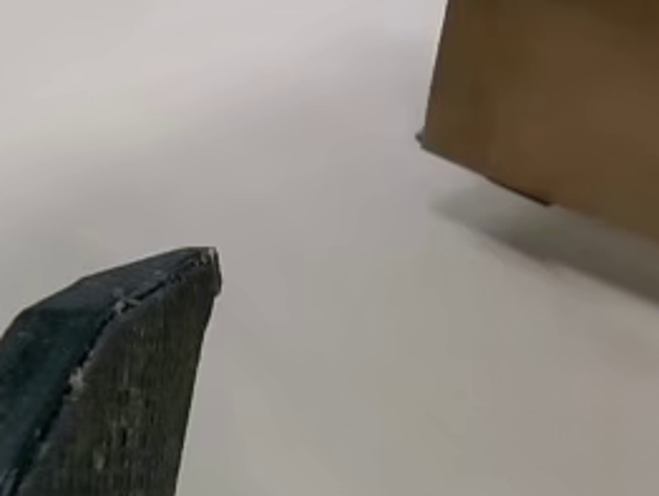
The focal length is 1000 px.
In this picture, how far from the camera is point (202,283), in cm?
9.9 cm
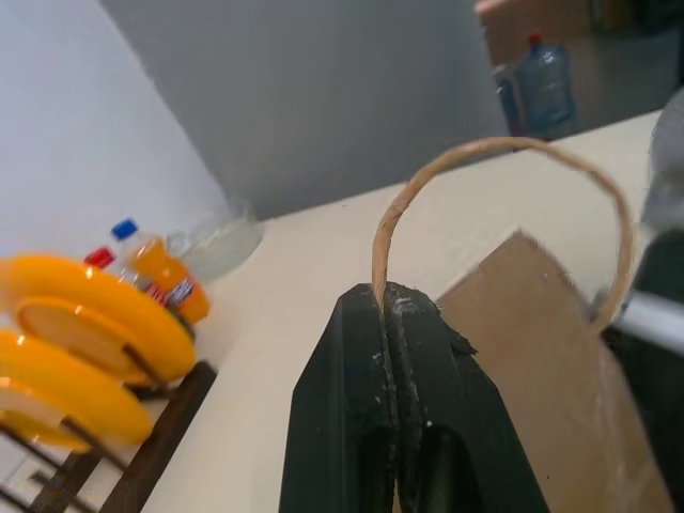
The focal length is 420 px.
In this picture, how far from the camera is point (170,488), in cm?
34.0 cm
